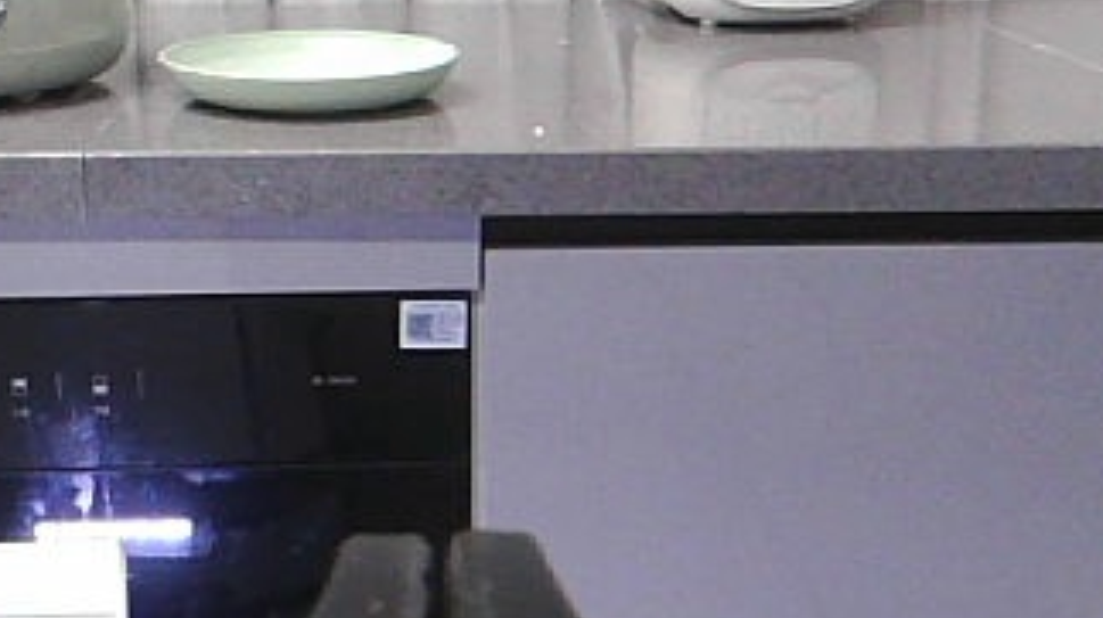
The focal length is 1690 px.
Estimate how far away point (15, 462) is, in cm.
102.1
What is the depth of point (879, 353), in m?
1.018
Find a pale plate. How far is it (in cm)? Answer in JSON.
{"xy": [343, 76], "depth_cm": 103.8}
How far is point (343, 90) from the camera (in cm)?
103.7
